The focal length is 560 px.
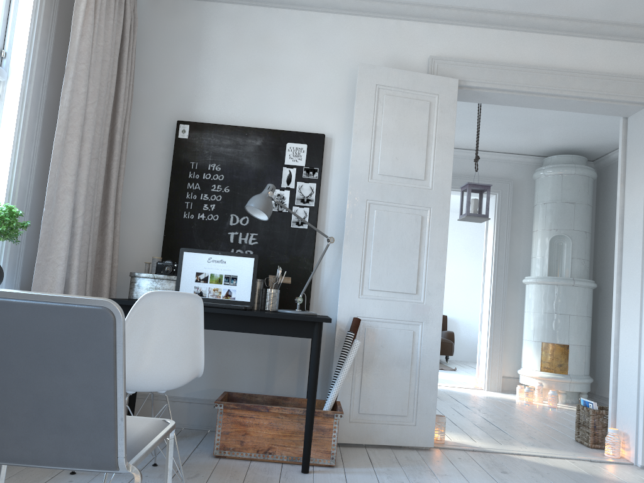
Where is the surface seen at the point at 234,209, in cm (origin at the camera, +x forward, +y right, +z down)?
(351, -55, -26)

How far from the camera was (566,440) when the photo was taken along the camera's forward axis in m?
4.05

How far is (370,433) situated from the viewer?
131 inches

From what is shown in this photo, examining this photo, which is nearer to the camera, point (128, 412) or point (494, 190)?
point (128, 412)

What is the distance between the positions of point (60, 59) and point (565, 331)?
5.31 meters

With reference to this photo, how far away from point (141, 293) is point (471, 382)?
463 centimetres

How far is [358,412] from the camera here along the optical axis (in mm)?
3328

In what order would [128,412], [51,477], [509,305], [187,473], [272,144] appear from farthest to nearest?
[509,305]
[272,144]
[128,412]
[187,473]
[51,477]

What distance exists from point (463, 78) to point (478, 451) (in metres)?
2.39

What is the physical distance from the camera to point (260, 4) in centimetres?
368

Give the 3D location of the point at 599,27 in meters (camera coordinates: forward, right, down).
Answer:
(3.65, 1.81, -1.47)

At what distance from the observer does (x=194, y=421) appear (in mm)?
3424

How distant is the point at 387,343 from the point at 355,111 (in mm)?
1443

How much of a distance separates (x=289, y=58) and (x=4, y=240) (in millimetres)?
2079

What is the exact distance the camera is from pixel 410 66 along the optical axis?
3684 mm

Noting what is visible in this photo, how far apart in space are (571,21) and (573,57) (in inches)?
8.9

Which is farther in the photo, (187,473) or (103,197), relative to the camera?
(103,197)

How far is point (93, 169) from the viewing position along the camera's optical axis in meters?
3.00

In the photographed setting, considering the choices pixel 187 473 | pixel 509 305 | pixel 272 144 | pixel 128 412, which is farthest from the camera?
pixel 509 305

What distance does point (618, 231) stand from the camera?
3892 millimetres

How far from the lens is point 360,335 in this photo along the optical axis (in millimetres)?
3368

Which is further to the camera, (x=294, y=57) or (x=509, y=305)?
(x=509, y=305)

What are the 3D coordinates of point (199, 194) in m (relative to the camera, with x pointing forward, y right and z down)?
(3.51, -0.77, -0.36)
